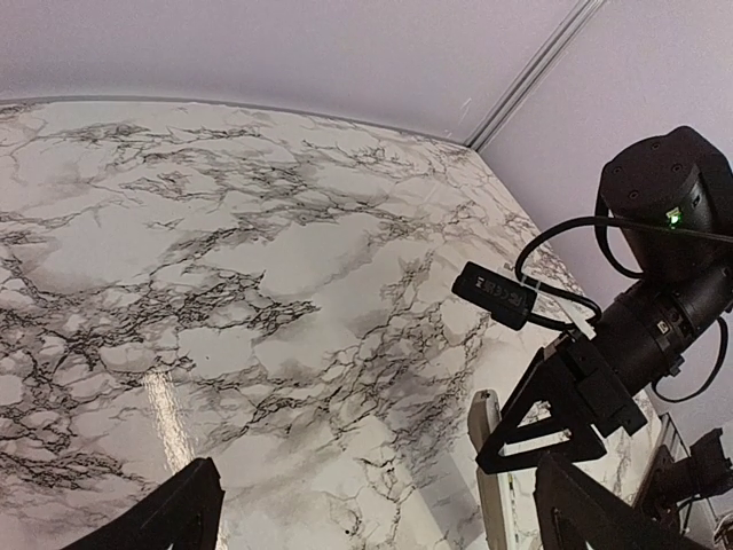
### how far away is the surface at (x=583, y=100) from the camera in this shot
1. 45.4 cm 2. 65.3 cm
2.

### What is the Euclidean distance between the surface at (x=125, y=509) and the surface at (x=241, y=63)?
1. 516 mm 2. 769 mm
1.

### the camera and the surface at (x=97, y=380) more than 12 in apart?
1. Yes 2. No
2.

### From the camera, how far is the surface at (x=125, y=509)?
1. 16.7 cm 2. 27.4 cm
1.

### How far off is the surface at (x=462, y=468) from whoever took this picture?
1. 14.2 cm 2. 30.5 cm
2.

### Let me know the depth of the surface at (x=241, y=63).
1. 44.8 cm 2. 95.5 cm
1.

